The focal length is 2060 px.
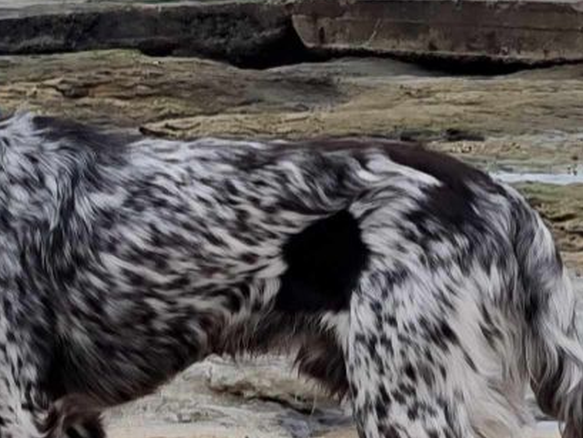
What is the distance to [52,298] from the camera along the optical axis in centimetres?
470

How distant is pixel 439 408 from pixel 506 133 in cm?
938

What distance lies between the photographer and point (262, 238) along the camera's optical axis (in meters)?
4.68

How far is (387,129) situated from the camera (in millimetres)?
13722

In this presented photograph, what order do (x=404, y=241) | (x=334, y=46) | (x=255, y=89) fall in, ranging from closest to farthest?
(x=404, y=241) < (x=255, y=89) < (x=334, y=46)

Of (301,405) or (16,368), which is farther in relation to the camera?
(301,405)

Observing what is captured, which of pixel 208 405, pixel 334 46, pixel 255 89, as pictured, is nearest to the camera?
pixel 208 405

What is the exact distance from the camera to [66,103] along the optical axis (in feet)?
52.5

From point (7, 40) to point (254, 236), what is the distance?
53.4 ft

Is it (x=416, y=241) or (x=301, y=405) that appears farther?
(x=301, y=405)

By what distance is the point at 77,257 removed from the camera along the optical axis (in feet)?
15.4

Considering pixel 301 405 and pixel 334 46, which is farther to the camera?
pixel 334 46

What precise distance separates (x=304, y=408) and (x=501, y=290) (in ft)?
11.5

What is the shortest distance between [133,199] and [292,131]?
9.03 m

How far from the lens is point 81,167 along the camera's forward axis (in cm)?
481

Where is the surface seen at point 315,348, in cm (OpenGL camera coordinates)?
(6, -30, -474)

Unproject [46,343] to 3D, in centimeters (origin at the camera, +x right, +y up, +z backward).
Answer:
(-56, -28, -472)

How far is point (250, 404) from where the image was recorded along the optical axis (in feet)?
26.5

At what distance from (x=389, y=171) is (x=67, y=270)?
768mm

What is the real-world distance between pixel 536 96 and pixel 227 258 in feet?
35.2

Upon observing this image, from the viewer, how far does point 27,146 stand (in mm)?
4837

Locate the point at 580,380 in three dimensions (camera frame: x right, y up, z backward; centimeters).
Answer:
(67, -37, -478)

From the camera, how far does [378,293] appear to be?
179 inches
